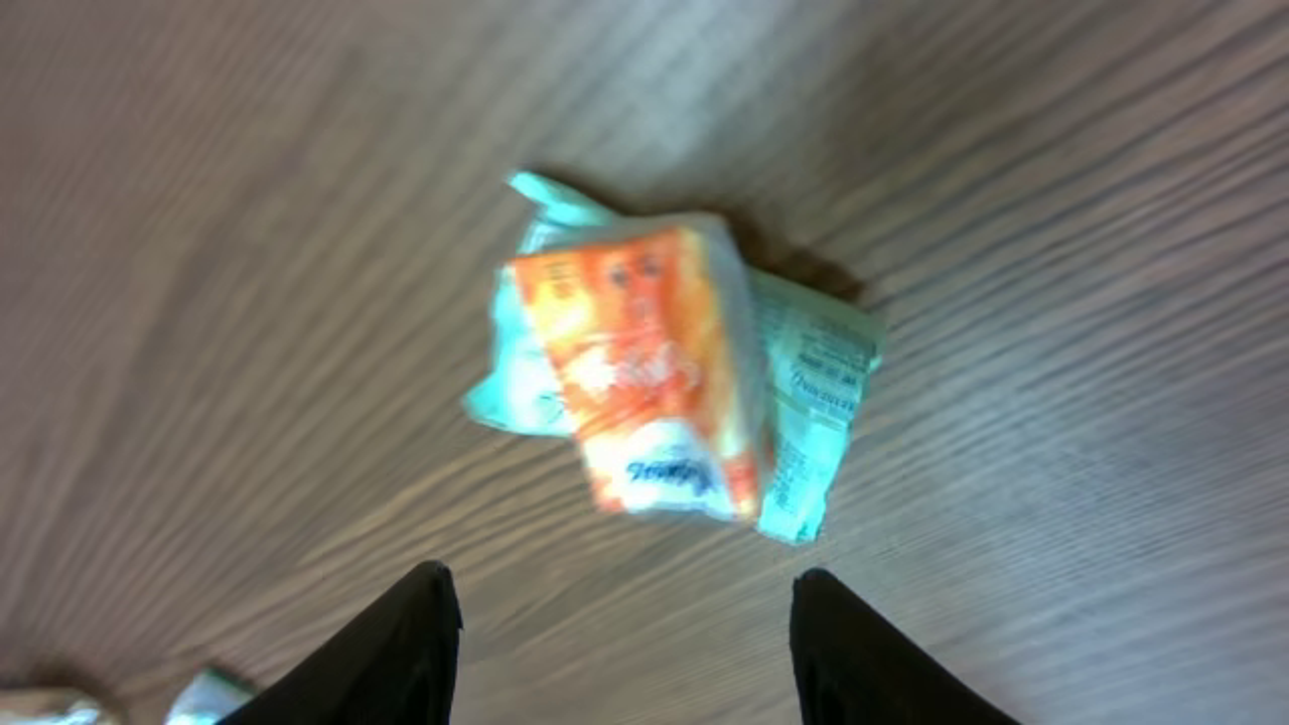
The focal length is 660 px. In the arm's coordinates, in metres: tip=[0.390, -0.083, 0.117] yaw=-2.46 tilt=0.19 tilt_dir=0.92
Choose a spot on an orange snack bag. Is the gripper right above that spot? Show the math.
Orange snack bag: pixel (637, 299)
Where the gripper would land: (692, 379)
Offset right in the image ≈ -0.013 m
Offset up in the image ≈ 0.017 m
Image right, in the arm's axes = (cos(yaw), sin(yaw)) = (cos(-2.46), sin(-2.46)) = (-0.777, -0.630)
Image up, in the arm's axes = (-sin(yaw), cos(yaw)) = (0.630, -0.777)
Move = offset right × image right + offset up × image up = -0.013 × (-0.777, -0.630) + 0.017 × (0.630, -0.777) = (0.021, -0.005) m
Goal = tip + move = (0.390, -0.083) + (0.021, -0.005) = (0.411, -0.088) m
Length of the move = √(0.021² + (-0.005)²) = 0.022 m
Lined up (within 0.02 m)? 0.022 ≥ 0.02, so no
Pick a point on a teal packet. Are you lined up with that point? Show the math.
Teal packet: pixel (820, 339)
Where the gripper would land: (692, 379)
Offset right in the image ≈ 0.030 m
Offset up in the image ≈ 0.004 m
Image right, in the arm's axes = (cos(yaw), sin(yaw)) = (cos(-2.46), sin(-2.46)) = (-0.777, -0.630)
Image up, in the arm's axes = (-sin(yaw), cos(yaw)) = (0.630, -0.777)
Move = offset right × image right + offset up × image up = 0.030 × (-0.777, -0.630) + 0.004 × (0.630, -0.777) = (-0.021, -0.022) m
Goal = tip + move = (0.390, -0.083) + (-0.021, -0.022) = (0.369, -0.105) m
Length of the move = √((-0.021)² + (-0.022)²) = 0.030 m
Lined up (within 0.02 m)? 0.030 ≥ 0.02, so no
